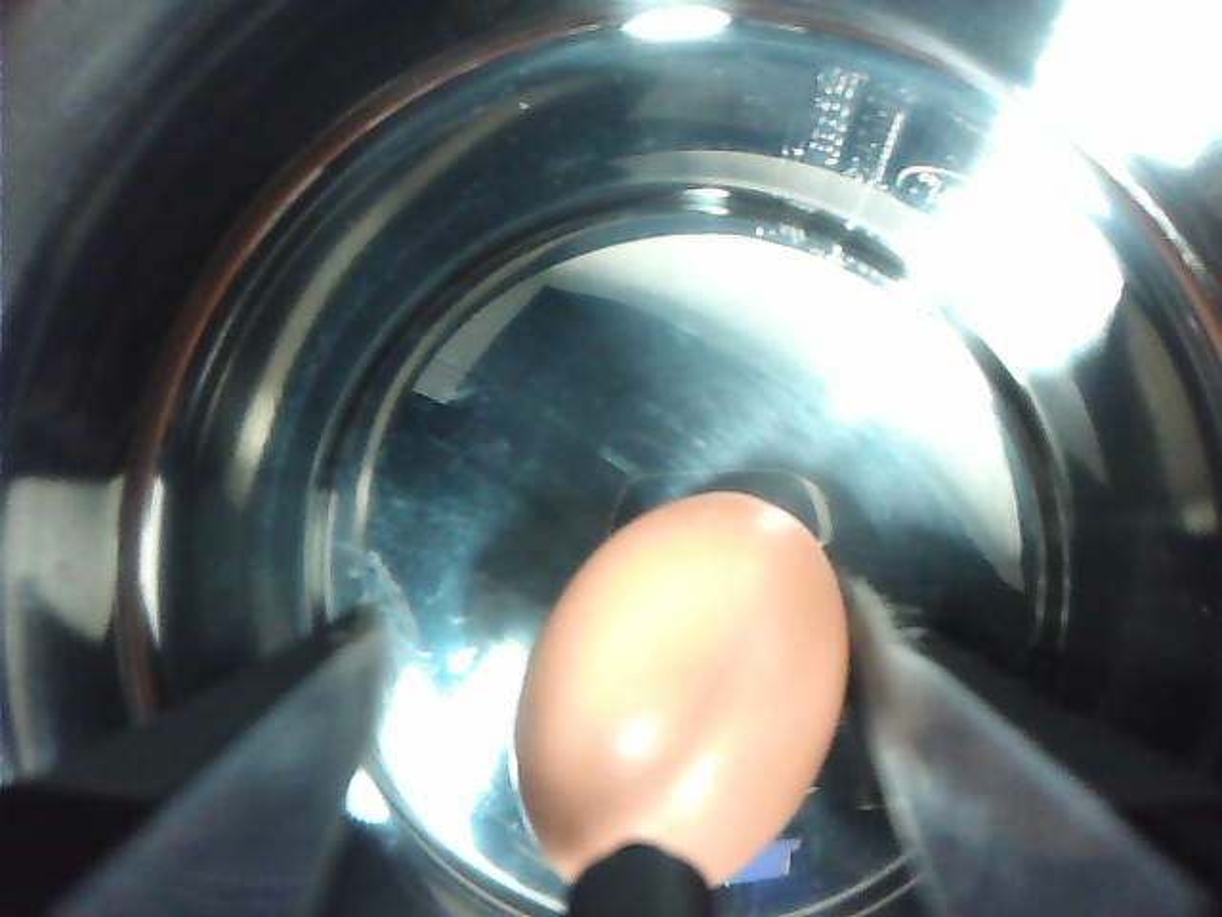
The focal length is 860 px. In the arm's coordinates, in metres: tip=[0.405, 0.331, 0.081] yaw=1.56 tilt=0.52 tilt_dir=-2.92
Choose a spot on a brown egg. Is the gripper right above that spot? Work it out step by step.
Brown egg: at (690, 669)
Going straight down, the gripper lands at: (625, 622)
Gap right in the image ~ 0.011 m
Gap up in the image ~ -0.003 m
Image right, in the arm's axes = (cos(yaw), sin(yaw)) = (cos(1.56), sin(1.56)) = (0.011, 1.000)
Image up, in the arm's axes = (-sin(yaw), cos(yaw)) = (-1.000, 0.011)
Move = gap right * image right + gap up * image up = 0.011 * (0.011, 1.000) + (-0.003) * (-1.000, 0.011) = (0.003, 0.011) m
New position = tip + move = (0.405, 0.331) + (0.003, 0.011) = (0.408, 0.342) m
Distance to move = sqrt(0.003**2 + 0.011**2) = 0.011 m
Lined up (within 0.02 m)? 0.011 < 0.02, so yes
